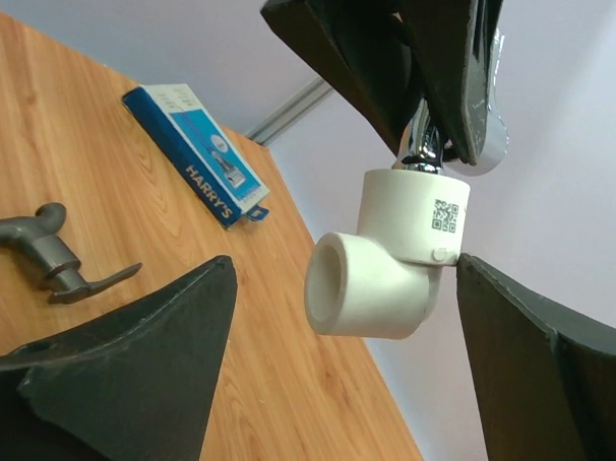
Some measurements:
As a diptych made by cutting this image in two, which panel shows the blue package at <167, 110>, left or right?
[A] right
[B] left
[B]

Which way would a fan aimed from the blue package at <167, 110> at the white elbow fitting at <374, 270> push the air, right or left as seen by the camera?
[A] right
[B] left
[A]

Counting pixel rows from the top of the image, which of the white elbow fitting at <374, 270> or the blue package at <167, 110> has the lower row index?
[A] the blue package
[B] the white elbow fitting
[A]

